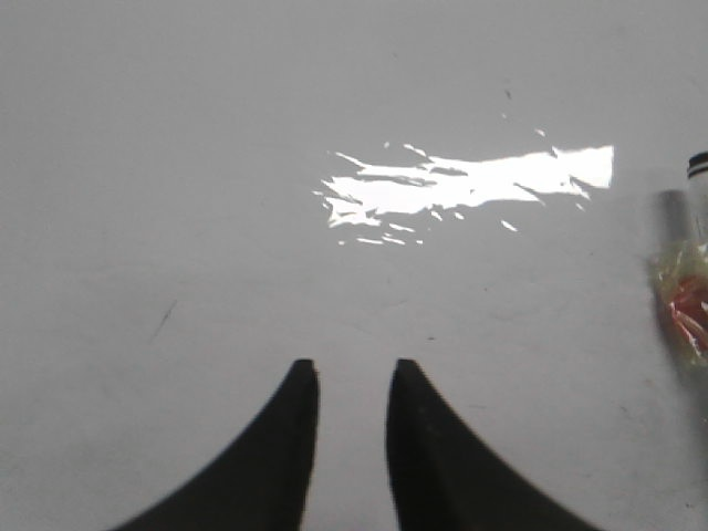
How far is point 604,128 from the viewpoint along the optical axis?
235 millimetres

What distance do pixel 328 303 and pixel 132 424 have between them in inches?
3.09

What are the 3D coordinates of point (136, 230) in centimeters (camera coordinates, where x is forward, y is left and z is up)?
(21.1, 8.4, 0.5)

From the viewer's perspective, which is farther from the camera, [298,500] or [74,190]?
[74,190]

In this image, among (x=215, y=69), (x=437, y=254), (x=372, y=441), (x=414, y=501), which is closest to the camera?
(x=414, y=501)

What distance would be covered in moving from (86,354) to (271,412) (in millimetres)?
136

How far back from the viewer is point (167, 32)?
24.1 cm

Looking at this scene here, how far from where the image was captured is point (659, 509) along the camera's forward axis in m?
0.183

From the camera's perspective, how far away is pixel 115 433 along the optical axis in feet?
0.617

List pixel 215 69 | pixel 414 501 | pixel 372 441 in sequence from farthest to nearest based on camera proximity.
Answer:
pixel 215 69 > pixel 372 441 > pixel 414 501

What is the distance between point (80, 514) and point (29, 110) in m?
0.155

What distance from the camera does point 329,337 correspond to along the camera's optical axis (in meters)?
0.198

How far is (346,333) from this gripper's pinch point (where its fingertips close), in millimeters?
82

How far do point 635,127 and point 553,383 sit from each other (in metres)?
0.118

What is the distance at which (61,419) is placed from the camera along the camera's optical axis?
7.49 inches

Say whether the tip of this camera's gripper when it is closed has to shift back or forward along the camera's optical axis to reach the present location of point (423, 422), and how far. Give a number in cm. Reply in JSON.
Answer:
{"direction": "back", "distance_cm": 2.9}

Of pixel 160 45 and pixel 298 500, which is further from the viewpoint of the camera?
pixel 160 45

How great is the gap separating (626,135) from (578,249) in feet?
0.198

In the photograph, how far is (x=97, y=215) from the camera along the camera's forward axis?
0.697ft

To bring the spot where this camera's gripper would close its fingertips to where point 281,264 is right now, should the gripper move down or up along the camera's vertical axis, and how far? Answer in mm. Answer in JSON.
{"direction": "up", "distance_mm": 25}

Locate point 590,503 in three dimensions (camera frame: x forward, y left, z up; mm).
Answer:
(182, -78, -86)

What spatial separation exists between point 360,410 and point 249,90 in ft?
0.461

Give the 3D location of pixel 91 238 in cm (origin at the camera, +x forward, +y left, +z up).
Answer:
(20.9, 10.0, 0.2)

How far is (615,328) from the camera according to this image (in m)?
0.201

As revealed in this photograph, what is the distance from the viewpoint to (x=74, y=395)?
193mm

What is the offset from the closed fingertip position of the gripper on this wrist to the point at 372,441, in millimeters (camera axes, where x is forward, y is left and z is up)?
(71, -6, -35)
